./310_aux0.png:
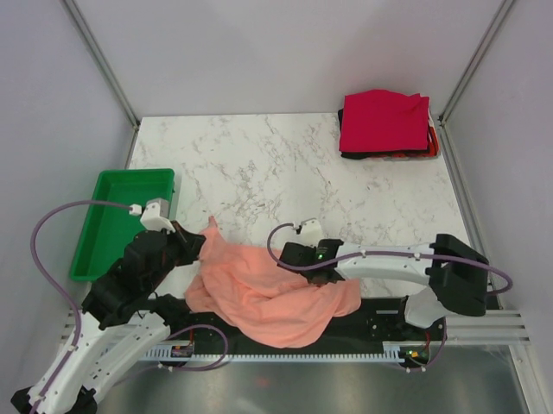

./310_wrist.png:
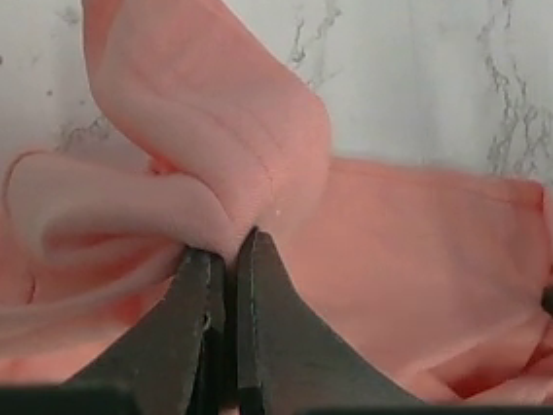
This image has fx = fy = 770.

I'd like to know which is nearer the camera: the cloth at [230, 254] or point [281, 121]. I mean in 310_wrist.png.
It's the cloth at [230, 254].

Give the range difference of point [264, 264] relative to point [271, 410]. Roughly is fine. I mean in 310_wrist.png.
by 5 cm

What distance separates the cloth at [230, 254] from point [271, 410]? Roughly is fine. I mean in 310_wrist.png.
They're about 6 cm apart.

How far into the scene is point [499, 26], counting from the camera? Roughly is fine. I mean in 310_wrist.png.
49 cm or so.

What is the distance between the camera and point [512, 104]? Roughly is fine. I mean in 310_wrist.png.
About 49 cm from the camera.

